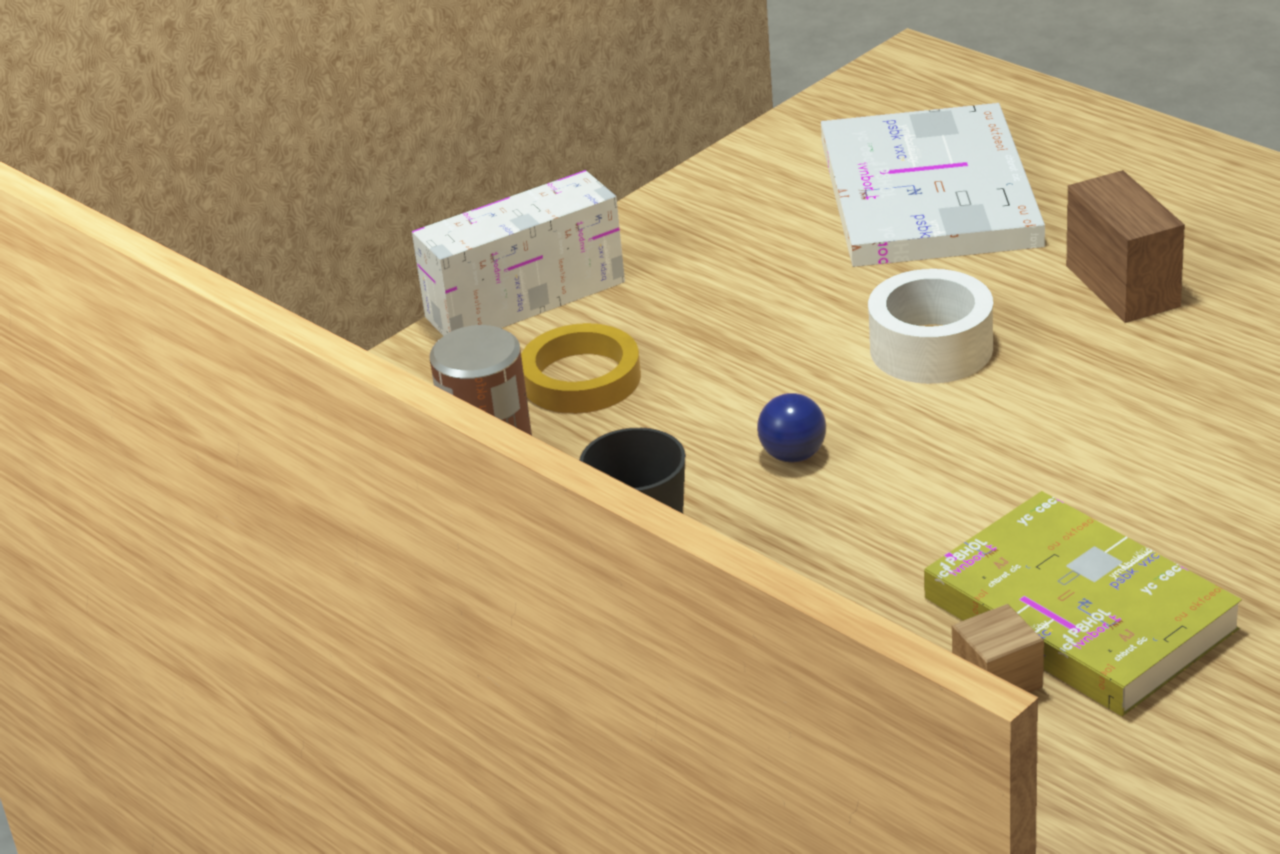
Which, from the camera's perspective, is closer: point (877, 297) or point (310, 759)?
point (310, 759)

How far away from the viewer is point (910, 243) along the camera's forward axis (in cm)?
228.2

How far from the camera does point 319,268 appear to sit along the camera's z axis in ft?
8.09

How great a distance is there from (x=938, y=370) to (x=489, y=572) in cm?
84.5

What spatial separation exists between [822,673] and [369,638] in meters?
0.40

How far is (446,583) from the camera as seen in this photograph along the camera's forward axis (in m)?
1.40

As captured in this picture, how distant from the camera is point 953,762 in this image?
3.745 ft

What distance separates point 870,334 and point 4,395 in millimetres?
774

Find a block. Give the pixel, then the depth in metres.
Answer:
[1002,647], 1.782 metres

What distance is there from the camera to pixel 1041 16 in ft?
13.21

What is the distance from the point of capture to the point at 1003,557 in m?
1.89

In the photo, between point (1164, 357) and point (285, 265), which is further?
point (285, 265)

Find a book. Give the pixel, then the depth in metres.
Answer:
(1087, 599), 1.846 metres

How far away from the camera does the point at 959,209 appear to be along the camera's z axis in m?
2.31

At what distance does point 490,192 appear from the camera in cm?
260.3

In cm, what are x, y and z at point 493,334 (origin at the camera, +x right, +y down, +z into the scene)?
(-11.9, -7.5, 205.0)

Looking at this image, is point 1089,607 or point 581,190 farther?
point 581,190

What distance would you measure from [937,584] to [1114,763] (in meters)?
0.21

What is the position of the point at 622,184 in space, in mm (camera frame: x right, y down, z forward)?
(-19, -265, 2752)
